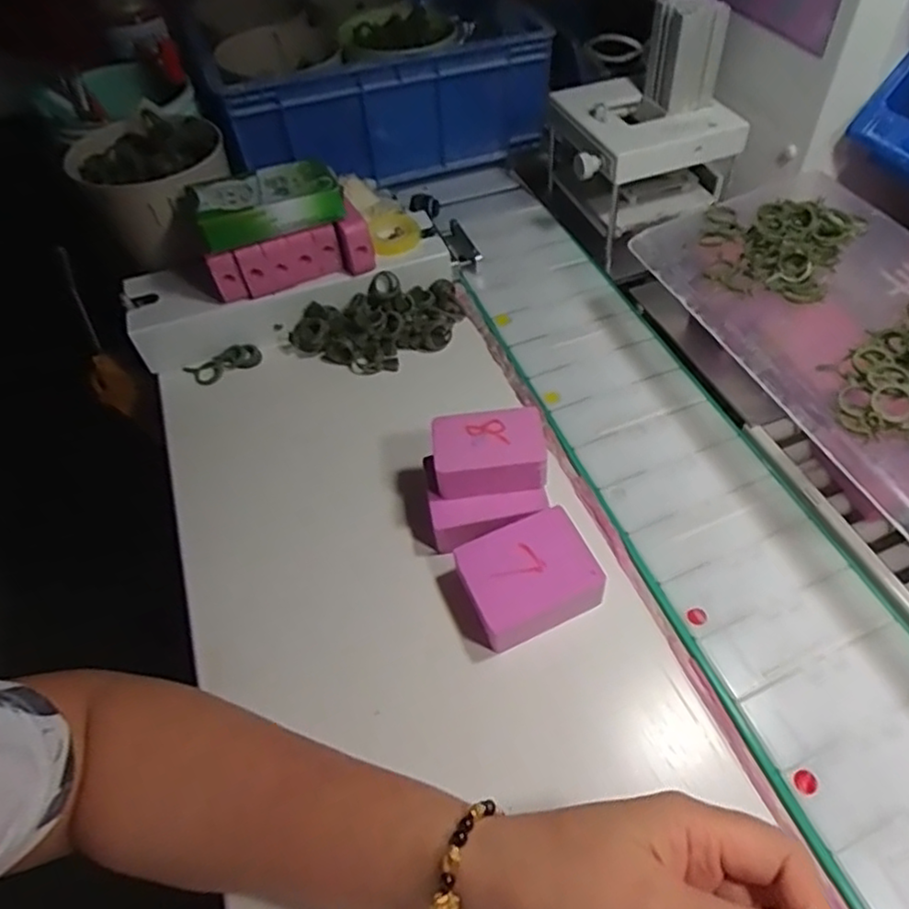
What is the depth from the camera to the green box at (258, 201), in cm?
49.2
